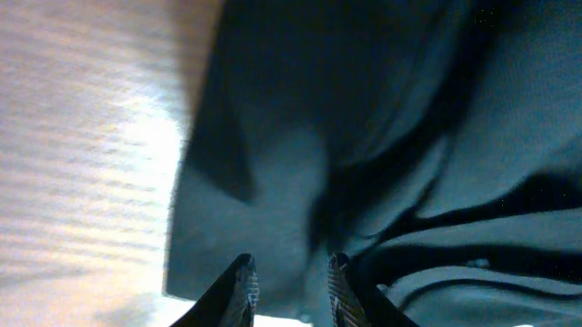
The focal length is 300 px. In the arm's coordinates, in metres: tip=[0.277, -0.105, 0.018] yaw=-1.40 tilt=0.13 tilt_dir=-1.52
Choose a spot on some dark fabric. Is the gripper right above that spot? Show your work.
Dark fabric: pixel (385, 150)
Where the gripper would land: (282, 217)
Offset right in the picture ≈ 0.035 m
Offset up in the picture ≈ 0.032 m
Picture right, in the arm's axes = (cos(yaw), sin(yaw)) = (cos(-1.40), sin(-1.40)) = (0.170, -0.985)
Picture up, in the arm's axes = (-sin(yaw), cos(yaw)) = (0.985, 0.170)
Move = offset right · picture right + offset up · picture up = 0.035 · (0.170, -0.985) + 0.032 · (0.985, 0.170) = (0.037, -0.029) m
New position = tip + move = (0.277, -0.105) + (0.037, -0.029) = (0.314, -0.134) m
Length of the move = √(0.037² + (-0.029)²) = 0.047 m
Lined up (within 0.02 m)? 0.047 ≥ 0.02, so no
